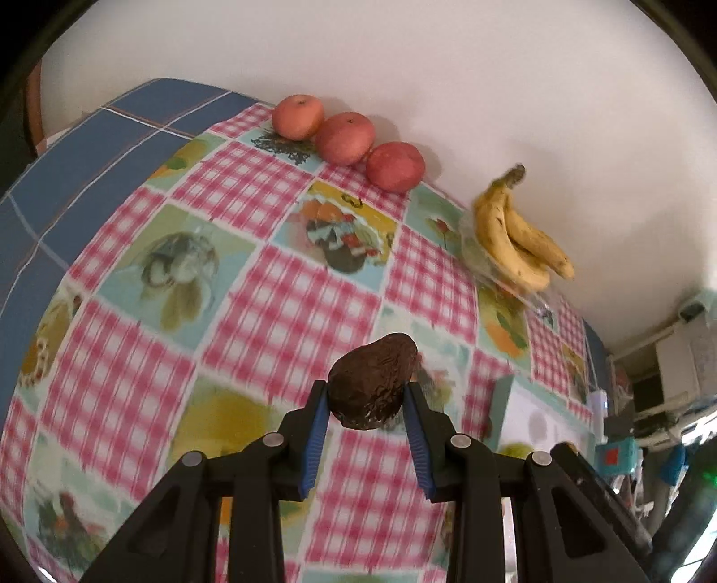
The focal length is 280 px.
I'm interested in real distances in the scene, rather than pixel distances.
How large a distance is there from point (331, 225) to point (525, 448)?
1.039 feet

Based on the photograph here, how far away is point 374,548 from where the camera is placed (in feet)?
0.56

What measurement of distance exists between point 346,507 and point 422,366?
14.9 centimetres

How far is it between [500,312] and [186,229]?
0.39 m

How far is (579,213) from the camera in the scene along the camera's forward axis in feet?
1.14

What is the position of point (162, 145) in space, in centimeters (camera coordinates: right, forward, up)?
(-25.1, 22.6, 21.3)

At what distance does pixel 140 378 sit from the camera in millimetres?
151

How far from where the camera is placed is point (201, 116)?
26.9 centimetres

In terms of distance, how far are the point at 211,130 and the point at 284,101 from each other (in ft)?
0.34

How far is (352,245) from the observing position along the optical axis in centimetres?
27.8

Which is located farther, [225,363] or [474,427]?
[474,427]

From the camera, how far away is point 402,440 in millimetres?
223

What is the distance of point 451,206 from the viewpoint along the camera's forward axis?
40.9cm

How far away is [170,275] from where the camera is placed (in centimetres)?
18.9

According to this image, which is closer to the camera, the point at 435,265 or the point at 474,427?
the point at 474,427

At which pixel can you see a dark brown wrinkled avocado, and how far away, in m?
[371, 382], 0.107 m

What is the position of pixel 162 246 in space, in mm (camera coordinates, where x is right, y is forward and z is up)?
(-179, 193, 62)
